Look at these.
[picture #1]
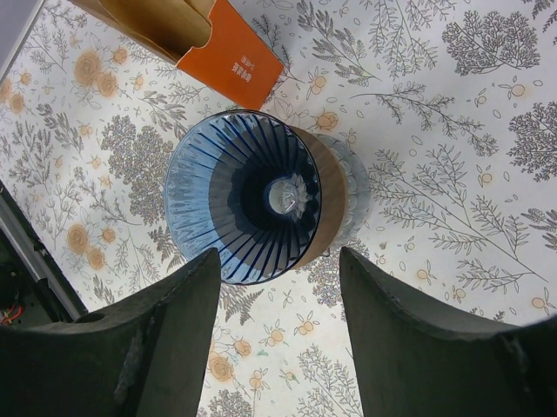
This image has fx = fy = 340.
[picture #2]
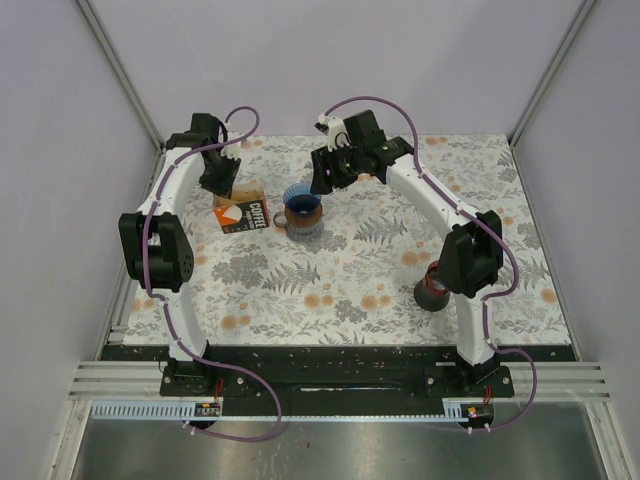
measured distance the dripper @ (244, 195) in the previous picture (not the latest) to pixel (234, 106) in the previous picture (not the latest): 6.1 in
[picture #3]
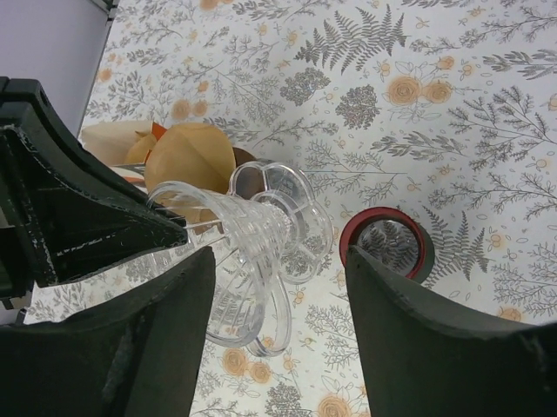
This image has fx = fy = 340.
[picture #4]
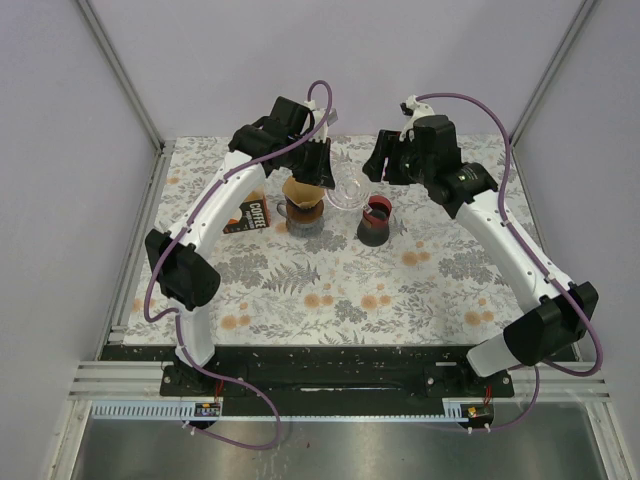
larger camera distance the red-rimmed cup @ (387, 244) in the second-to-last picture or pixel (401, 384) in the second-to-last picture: the red-rimmed cup @ (387, 244) in the second-to-last picture
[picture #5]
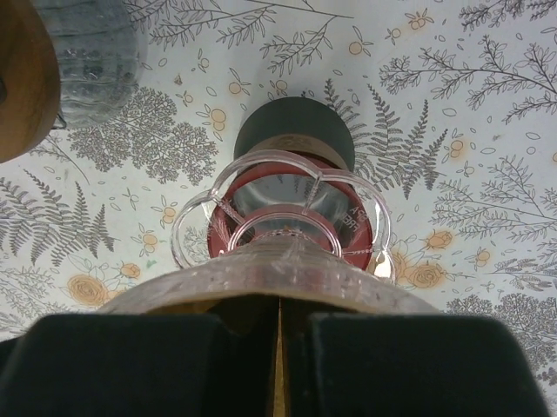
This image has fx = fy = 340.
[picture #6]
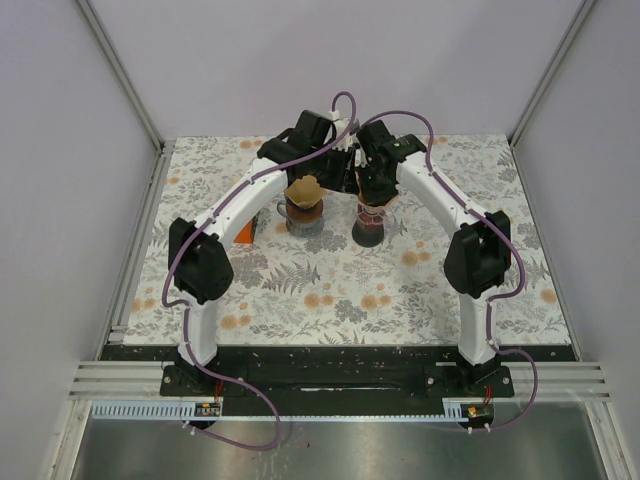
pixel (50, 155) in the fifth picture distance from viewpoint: 10.9 in
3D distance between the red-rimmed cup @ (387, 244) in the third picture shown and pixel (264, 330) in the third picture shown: 7.9 in
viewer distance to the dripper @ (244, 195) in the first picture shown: 9.6 in
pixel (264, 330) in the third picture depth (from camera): 18.1 in
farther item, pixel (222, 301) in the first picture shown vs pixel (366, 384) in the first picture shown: pixel (222, 301) in the first picture shown
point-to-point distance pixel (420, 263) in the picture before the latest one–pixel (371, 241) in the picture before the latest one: 7.5 in
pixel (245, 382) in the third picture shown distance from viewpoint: 18.1 in
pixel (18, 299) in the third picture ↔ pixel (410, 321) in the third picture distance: 7.4 in
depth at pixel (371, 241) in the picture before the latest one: 5.6 in
